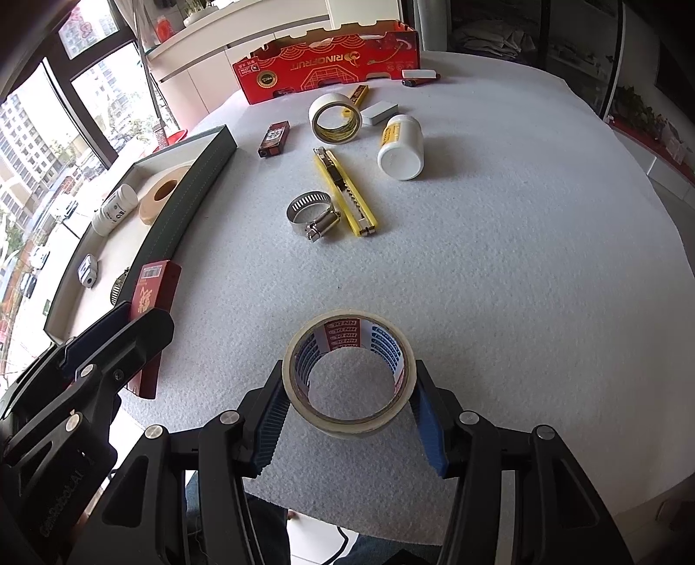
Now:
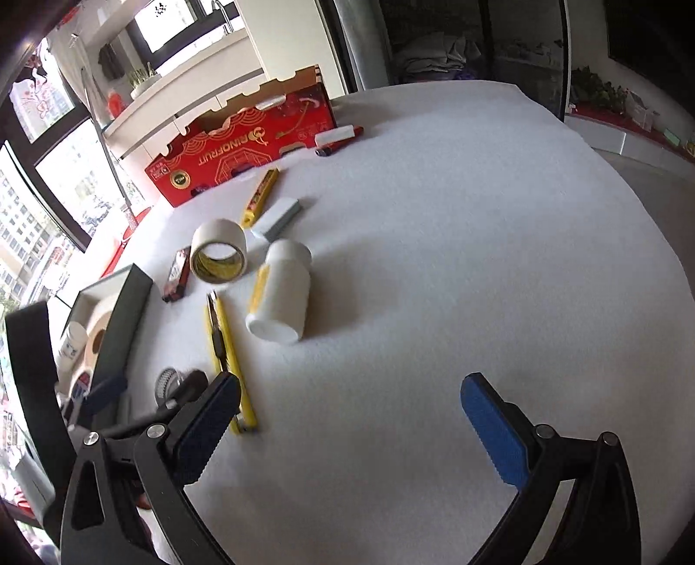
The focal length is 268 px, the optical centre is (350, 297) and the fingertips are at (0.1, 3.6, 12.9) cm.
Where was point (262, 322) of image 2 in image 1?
[399, 149]
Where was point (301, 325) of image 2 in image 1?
[423, 163]
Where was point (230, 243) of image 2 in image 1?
[355, 109]
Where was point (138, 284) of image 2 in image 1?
[225, 145]
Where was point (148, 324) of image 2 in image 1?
[233, 176]
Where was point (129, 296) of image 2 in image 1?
[214, 151]
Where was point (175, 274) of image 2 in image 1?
[273, 136]
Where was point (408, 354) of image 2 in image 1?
[498, 200]
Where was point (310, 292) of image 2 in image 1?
[423, 151]
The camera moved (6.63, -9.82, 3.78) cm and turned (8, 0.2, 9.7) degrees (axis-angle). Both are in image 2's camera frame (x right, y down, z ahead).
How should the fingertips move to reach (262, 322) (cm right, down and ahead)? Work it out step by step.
Match in image 1: (399, 149)
Lens distortion: too large to triangulate
Depth by eye ≈ 14.2 cm
Right of the camera ≈ -4.9 cm
Down from the camera ≈ 1.4 cm
Offset = (right, down, depth) − fingertips = (-4.9, 1.4, 14.2) − (0.1, 3.6, 12.9) = (-5.0, -2.2, 1.3) cm
Would the fingertips close on that exact spot? no
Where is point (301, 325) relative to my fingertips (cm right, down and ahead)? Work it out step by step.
Match in image 1: (423, 163)
Lens distortion: too large to triangulate
Depth by eye ≈ 15.2 cm
Right of the camera = (x − centre x) × depth ÷ focal length = (301 − 350) × 15.2 ÷ 268 = -2.8 cm
Down from the camera = (y − centre y) × depth ÷ focal length = (325 − 297) × 15.2 ÷ 268 = 1.6 cm
Offset = (right, down, depth) − fingertips = (-2.8, 1.6, 15.2) − (0.1, 3.6, 12.9) = (-2.9, -2.0, 2.3) cm
Would the fingertips close on that exact spot? no
